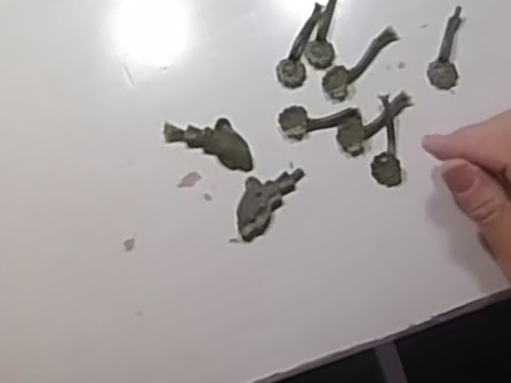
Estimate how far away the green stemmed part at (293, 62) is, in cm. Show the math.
Edges: (316, 4), (294, 89)
Real size ≈ 4.8 cm
Size in pixels = sqrt((316 - 294)^2 + (89 - 4)^2) = 88 px
Focal length ≈ 740 px
Depth = focal length * real size / size in pixels = 740 * 4.8 / 88 = 40.4 cm
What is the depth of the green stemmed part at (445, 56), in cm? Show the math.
Edges: (454, 8), (447, 91)
Real size ≈ 4.6 cm
Size in pixels = sqrt((454 - 447)^2 + (91 - 8)^2) = 83 px
Depth = focal length * real size / size in pixels = 740 * 4.6 / 83 = 41.0 cm
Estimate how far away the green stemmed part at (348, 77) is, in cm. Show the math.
Edges: (389, 27), (327, 98)
Real size ≈ 5.1 cm
Size in pixels = sqrt((389 - 327)^2 + (98 - 27)^2) = 94 px
Depth = focal length * real size / size in pixels = 740 * 5.1 / 94 = 40.1 cm
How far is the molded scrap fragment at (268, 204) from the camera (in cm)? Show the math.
Edges: (295, 168), (245, 243)
Real size ≈ 4.6 cm
Size in pixels = sqrt((295 - 245)^2 + (243 - 168)^2) = 90 px
Depth = focal length * real size / size in pixels = 740 * 4.6 / 90 = 37.8 cm
